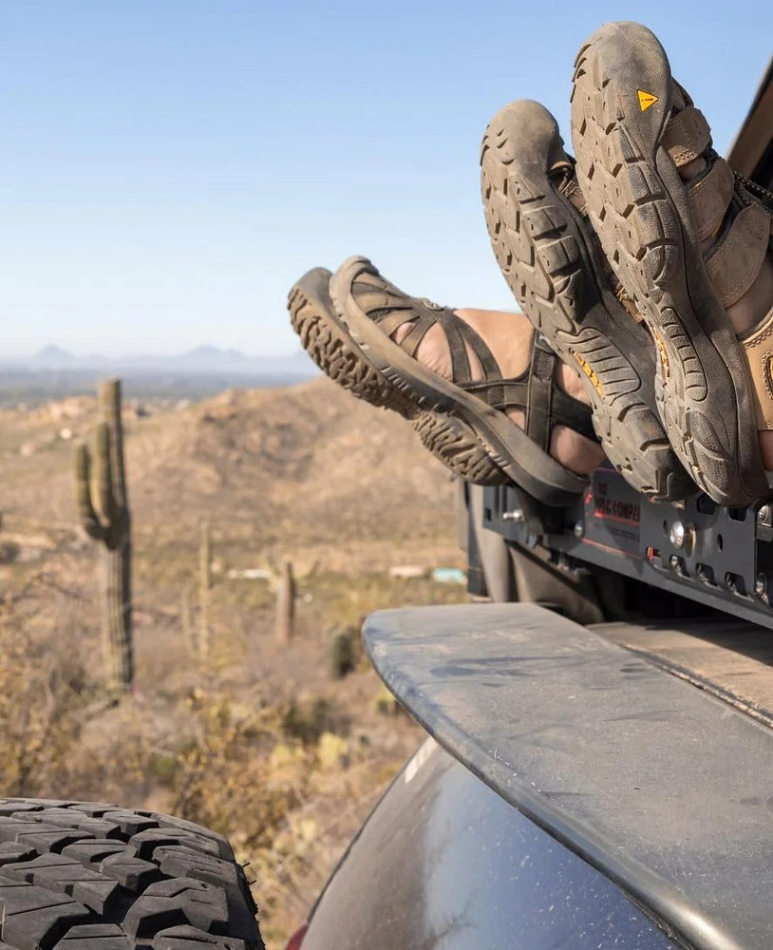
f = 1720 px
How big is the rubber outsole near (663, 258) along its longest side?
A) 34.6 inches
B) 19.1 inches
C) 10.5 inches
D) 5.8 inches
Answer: C
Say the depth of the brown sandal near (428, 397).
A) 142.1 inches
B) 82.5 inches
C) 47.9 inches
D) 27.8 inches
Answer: C
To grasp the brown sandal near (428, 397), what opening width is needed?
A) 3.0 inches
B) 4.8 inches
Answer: A
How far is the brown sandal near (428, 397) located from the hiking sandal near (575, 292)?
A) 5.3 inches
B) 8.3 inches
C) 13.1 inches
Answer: B
